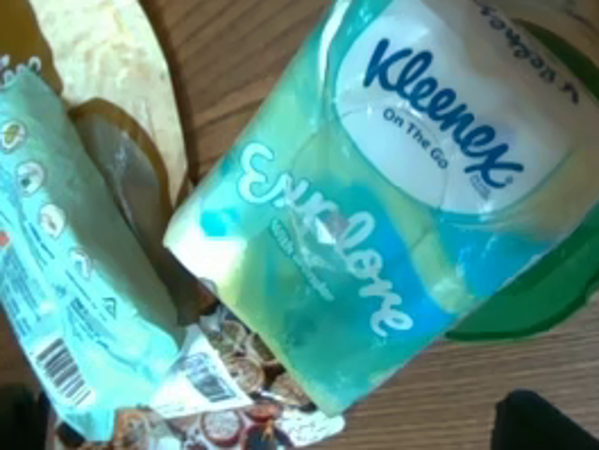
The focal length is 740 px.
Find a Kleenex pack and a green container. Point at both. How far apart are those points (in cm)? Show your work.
Kleenex pack: pixel (418, 167), depth ≈ 11.7 cm
Green container: pixel (570, 19), depth ≈ 15.9 cm
Offset in the image plane ≈ 5.1 cm
Depth offset = 15.9 − 11.7 = 4.2 cm
Total distance = √(offset in the image plane² + depth offset²) = √(5.1² + 4.2²) = 6.6 cm
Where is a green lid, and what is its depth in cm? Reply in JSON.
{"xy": [550, 292], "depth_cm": 14.3}
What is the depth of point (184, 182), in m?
0.285
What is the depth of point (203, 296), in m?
0.273
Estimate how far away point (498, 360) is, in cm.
25.4
